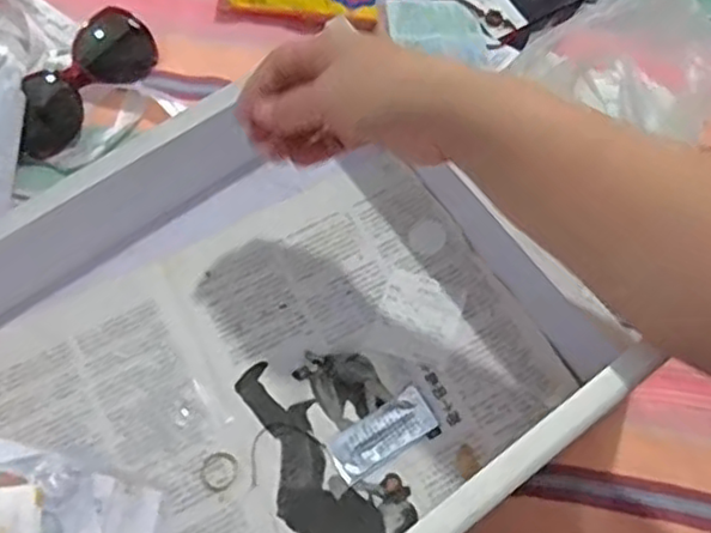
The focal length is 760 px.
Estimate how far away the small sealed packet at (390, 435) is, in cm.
48.5
